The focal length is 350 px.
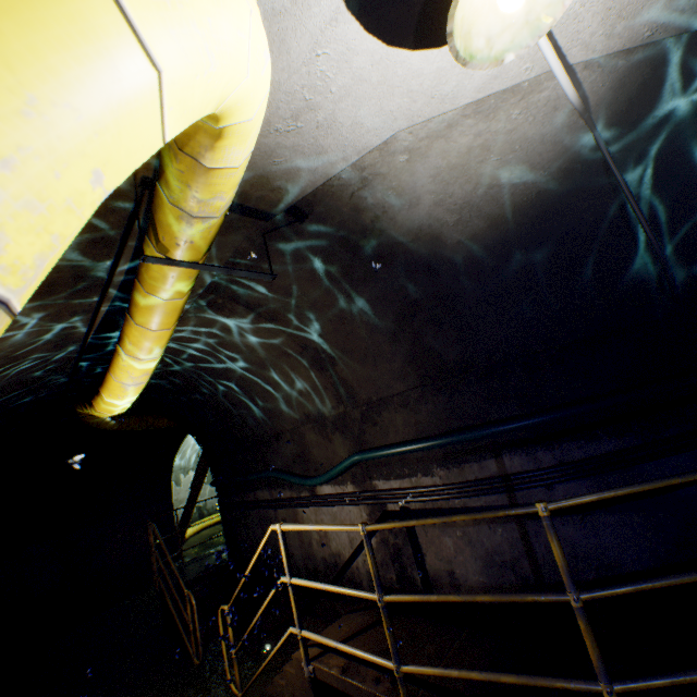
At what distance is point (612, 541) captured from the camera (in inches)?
124

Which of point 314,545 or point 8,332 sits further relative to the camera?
point 314,545

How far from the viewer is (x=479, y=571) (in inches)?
140

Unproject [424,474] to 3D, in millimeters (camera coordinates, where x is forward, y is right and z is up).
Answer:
(3963, 861, -1430)

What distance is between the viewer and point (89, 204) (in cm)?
61

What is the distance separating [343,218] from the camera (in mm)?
3045

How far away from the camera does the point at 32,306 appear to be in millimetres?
3086

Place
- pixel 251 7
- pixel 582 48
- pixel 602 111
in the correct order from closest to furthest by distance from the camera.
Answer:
pixel 251 7 → pixel 582 48 → pixel 602 111

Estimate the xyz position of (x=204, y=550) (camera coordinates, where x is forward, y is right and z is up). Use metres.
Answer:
(12.95, -5.36, -7.50)

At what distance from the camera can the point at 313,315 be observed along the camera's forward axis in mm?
4074

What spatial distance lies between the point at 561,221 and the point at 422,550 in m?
3.74

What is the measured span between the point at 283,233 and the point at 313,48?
1.58 metres

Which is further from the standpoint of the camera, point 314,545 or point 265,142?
point 314,545

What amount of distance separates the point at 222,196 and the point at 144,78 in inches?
59.2

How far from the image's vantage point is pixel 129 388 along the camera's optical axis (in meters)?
3.72

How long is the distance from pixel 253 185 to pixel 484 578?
4166 millimetres

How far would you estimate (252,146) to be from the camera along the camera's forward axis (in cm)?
179

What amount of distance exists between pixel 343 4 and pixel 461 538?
14.1 ft

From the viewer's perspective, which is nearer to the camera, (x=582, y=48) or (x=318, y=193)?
(x=582, y=48)

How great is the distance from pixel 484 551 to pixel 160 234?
404cm

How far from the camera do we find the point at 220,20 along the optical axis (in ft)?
2.67

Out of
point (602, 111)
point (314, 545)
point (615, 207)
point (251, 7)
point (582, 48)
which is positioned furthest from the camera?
point (314, 545)

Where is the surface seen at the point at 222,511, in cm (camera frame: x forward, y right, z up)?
(785, -283, -367)
